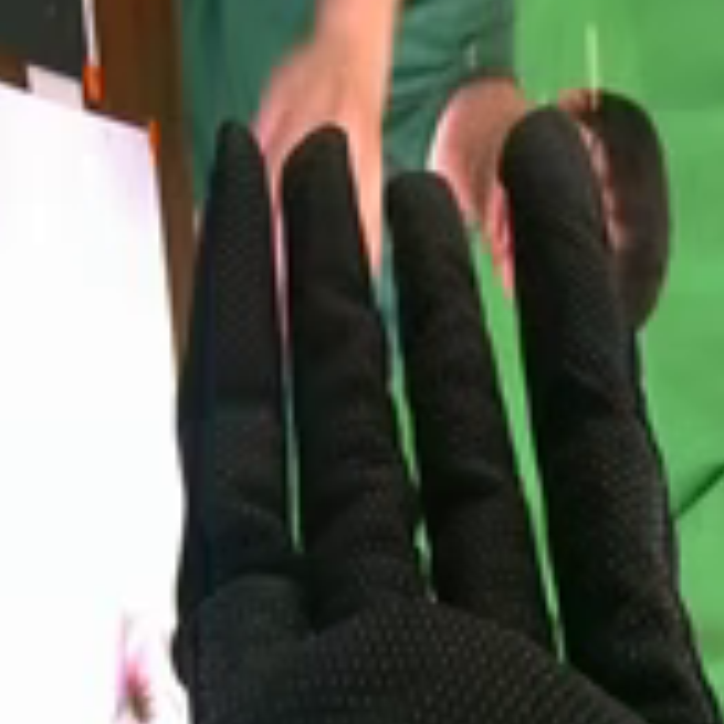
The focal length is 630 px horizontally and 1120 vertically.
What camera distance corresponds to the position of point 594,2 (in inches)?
51.69

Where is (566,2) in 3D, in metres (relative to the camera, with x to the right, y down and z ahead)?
(0.450, -0.445, 1.315)

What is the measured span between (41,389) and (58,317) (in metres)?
0.025

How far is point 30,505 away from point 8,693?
1.72 inches

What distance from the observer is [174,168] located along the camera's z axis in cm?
44.9

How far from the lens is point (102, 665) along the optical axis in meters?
0.327

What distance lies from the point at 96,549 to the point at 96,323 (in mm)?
66

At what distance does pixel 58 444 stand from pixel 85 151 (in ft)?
0.302

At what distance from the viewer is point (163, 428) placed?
1.335 ft

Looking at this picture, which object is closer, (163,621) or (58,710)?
(58,710)

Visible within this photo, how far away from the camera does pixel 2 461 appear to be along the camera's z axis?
0.272 meters

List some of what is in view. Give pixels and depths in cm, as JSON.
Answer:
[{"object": "small pink flower", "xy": [135, 688], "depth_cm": 34.8}]

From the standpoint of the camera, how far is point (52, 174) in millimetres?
317

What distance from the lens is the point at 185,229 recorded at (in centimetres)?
46.1

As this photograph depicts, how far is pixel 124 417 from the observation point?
0.365 meters

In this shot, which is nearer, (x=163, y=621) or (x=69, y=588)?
(x=69, y=588)

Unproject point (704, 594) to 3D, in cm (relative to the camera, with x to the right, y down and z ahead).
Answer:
(76.9, 29.5, 132.3)
